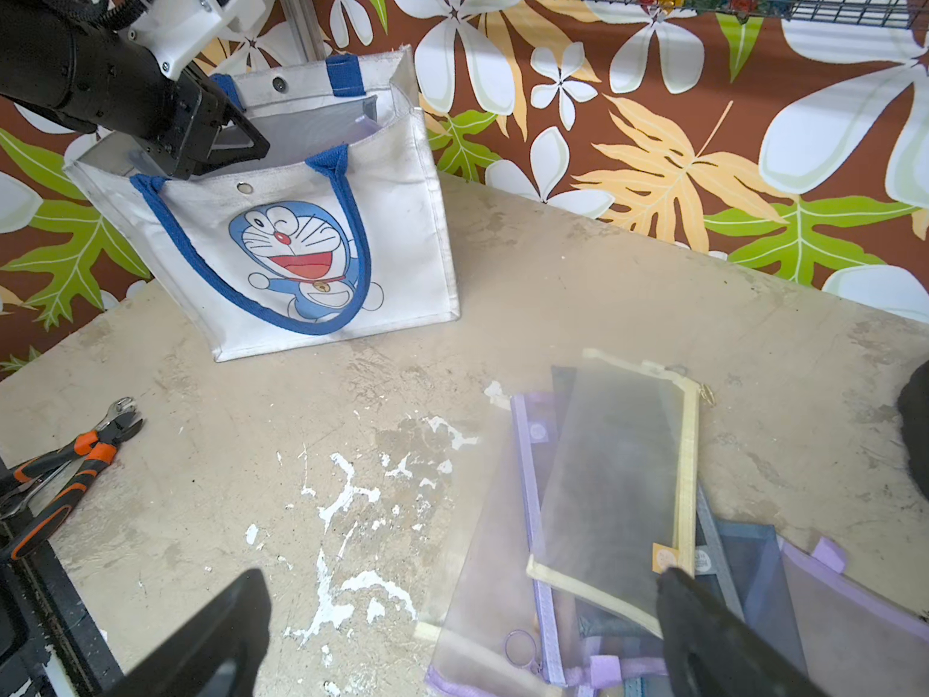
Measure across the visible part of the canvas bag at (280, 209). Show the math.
Real size ≈ 30.1 cm
Endpoints: (125, 238), (439, 180)
Size in the image = √((439 − 125)² + (238 − 180)²) = 319 px
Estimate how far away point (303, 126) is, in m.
0.481
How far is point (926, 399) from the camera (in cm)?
35.6
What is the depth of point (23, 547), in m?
0.383
